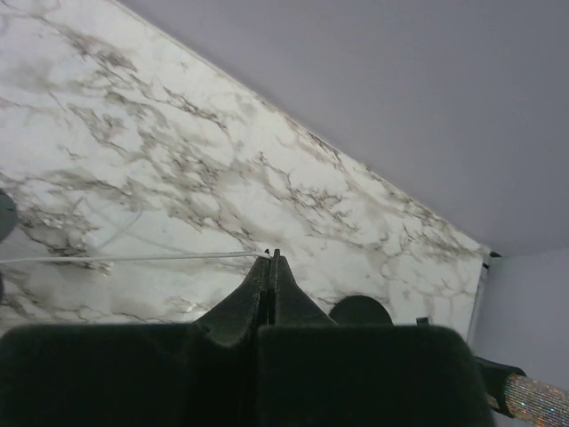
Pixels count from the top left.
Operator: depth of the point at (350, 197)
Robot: About 22.5 inches.
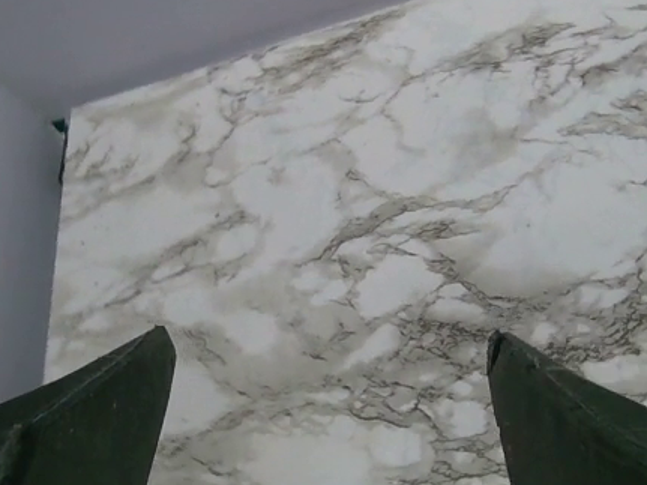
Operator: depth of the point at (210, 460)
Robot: About 14.5 inches.
